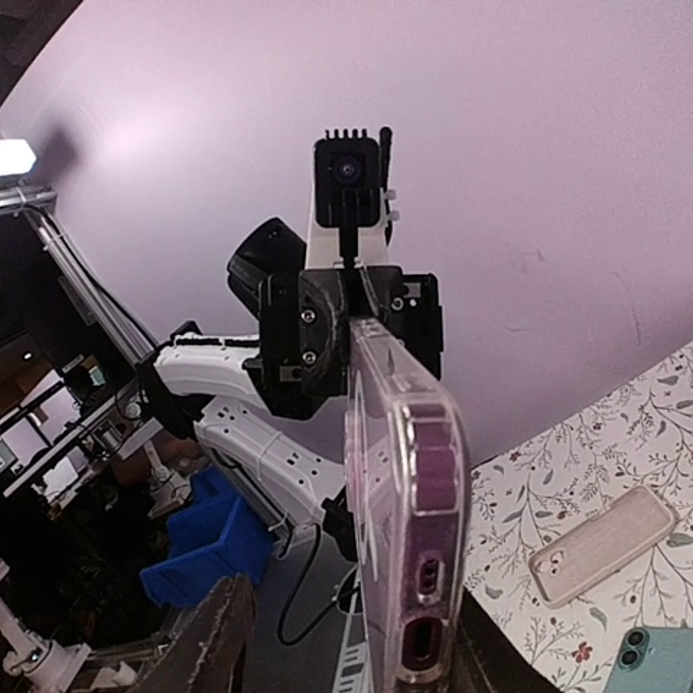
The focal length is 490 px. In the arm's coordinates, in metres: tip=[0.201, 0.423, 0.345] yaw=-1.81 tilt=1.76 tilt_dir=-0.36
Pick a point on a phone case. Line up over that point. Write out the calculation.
Phone case: at (612, 537)
Going straight down, the gripper lands: below the picture
Offset right in the picture ≈ 0.110 m
Offset up in the picture ≈ 0.274 m
Picture right, in the arm's axes = (cos(yaw), sin(yaw)) = (cos(-1.81), sin(-1.81)) = (-0.237, -0.972)
Picture up, in the arm's axes = (-sin(yaw), cos(yaw)) = (0.972, -0.237)
Move = offset right · picture right + offset up · picture up = 0.110 · (-0.237, -0.972) + 0.274 · (0.972, -0.237) = (0.240, -0.172) m
New position = tip + move = (0.201, 0.423) + (0.240, -0.172) = (0.441, 0.251) m
Distance to move = √(0.240² + (-0.172)²) = 0.295 m
Already lined up (within 0.02 m)? 0.295 ≥ 0.02, so no
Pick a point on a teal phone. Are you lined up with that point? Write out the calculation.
Teal phone: at (659, 660)
Going straight down, the gripper lands: below the picture
Offset right in the picture ≈ 0.077 m
Offset up in the picture ≈ 0.126 m
Picture right, in the arm's axes = (cos(yaw), sin(yaw)) = (cos(-1.81), sin(-1.81)) = (-0.237, -0.972)
Picture up, in the arm's axes = (-sin(yaw), cos(yaw)) = (0.972, -0.237)
Move = offset right · picture right + offset up · picture up = 0.077 · (-0.237, -0.972) + 0.126 · (0.972, -0.237) = (0.104, -0.105) m
New position = tip + move = (0.201, 0.423) + (0.104, -0.105) = (0.305, 0.318) m
Distance to move = √(0.104² + (-0.105)²) = 0.148 m
Lined up (within 0.02 m)? 0.148 ≥ 0.02, so no
